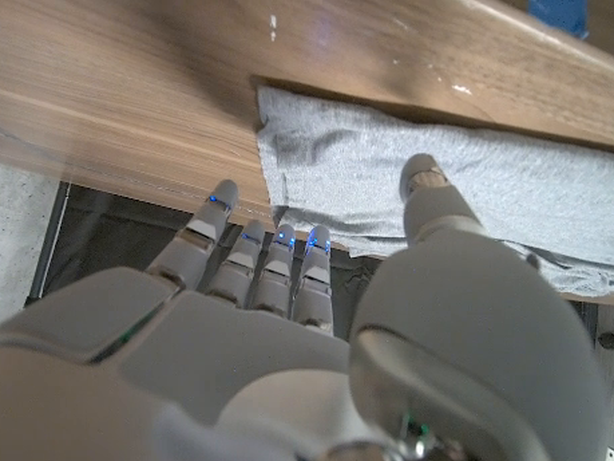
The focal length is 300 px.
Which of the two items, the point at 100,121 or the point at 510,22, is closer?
the point at 510,22

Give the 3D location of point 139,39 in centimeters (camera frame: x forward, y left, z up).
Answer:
(14.6, 8.3, 8.7)

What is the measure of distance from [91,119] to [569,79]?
0.333 metres

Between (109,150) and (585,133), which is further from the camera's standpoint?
(109,150)

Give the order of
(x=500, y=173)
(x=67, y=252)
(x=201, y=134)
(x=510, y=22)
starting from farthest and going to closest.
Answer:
(x=67, y=252) → (x=201, y=134) → (x=500, y=173) → (x=510, y=22)

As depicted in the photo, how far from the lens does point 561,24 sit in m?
0.105

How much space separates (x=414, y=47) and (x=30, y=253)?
100.8 centimetres

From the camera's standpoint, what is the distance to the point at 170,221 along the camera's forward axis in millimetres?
767

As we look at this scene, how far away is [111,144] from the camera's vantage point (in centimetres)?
32.4

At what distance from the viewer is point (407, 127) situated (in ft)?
0.532

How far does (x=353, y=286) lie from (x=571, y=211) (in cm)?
64.7

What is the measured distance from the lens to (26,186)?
0.722 m

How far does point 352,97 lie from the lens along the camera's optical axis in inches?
6.23

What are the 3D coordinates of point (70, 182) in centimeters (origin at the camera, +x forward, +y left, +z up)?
(69.3, 57.1, 10.5)

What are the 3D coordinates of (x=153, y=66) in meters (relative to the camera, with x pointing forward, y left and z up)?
(0.166, 0.087, 0.085)

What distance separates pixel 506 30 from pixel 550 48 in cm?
1.9

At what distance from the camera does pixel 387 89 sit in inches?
5.83

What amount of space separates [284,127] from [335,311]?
69.6 centimetres

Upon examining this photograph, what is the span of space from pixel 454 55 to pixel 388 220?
0.257 m

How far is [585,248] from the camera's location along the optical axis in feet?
0.976

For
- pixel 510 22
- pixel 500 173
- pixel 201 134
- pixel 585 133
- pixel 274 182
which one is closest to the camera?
pixel 510 22

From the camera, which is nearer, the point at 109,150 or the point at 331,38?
the point at 331,38

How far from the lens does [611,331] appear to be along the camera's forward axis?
5.408ft
